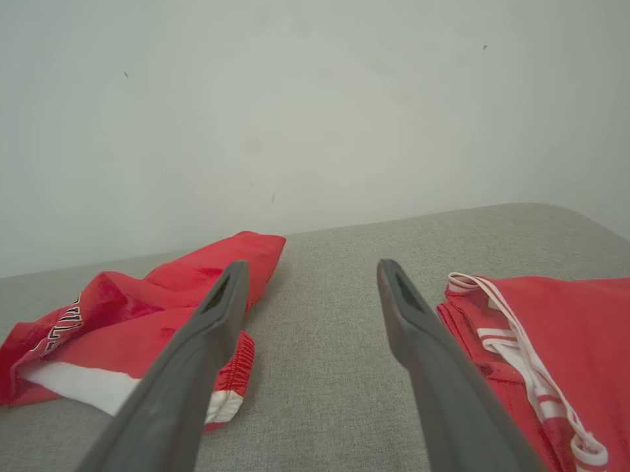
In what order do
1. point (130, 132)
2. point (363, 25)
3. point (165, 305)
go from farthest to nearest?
point (130, 132) → point (363, 25) → point (165, 305)

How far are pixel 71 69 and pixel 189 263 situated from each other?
0.454 m

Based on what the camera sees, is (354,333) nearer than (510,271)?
Yes

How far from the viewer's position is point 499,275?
0.299 meters

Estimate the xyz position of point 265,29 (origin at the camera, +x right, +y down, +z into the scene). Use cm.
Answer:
(-7.2, -30.3, 46.7)

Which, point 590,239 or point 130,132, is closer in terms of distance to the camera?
point 590,239

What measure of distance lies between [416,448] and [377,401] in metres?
0.035

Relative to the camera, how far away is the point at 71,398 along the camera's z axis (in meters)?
0.230

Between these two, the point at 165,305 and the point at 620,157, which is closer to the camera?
the point at 165,305

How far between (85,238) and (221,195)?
0.939 feet

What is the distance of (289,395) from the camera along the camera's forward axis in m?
0.220

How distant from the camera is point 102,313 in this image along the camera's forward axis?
246 mm

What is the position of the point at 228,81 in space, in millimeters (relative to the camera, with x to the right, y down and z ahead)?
(-133, -239, 498)

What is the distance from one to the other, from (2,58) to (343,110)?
536 mm

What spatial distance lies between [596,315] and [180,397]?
267 mm

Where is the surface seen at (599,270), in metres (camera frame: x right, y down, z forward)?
(0.271, 0.033, 0.293)

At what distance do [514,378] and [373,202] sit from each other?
1.418 feet

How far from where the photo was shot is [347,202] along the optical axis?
59.3 centimetres

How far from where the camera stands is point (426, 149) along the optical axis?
1.801ft

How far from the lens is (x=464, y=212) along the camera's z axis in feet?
1.451

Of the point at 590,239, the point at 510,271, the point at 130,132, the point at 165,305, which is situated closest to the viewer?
the point at 165,305

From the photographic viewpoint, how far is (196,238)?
0.625 metres

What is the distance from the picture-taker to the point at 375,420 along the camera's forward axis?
0.199 metres
